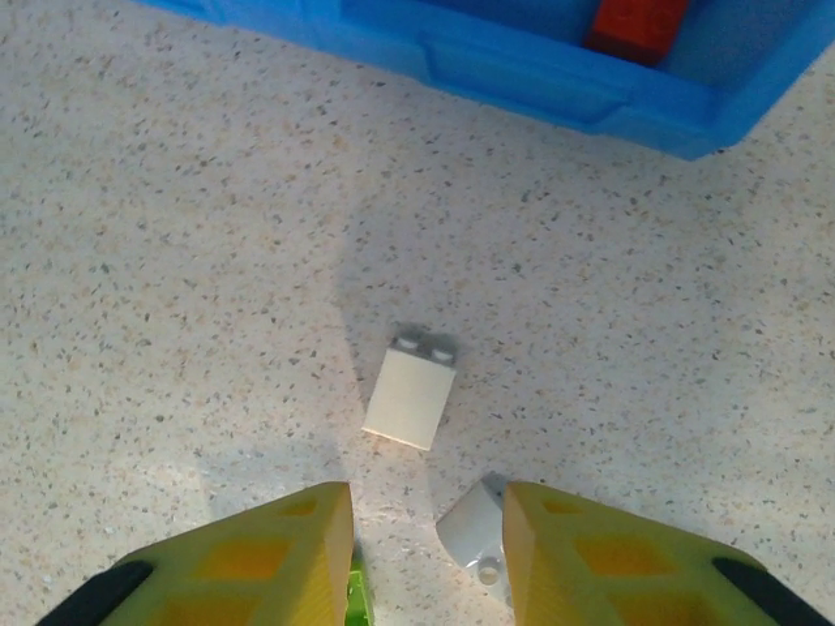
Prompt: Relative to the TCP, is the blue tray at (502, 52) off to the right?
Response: yes

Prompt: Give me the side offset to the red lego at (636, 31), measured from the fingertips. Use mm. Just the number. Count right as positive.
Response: 83

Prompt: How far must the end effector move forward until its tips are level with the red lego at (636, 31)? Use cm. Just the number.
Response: 15.9

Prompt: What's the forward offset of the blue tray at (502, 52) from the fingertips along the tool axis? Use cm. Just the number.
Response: 12.2

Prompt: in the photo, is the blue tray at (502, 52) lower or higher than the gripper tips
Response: higher

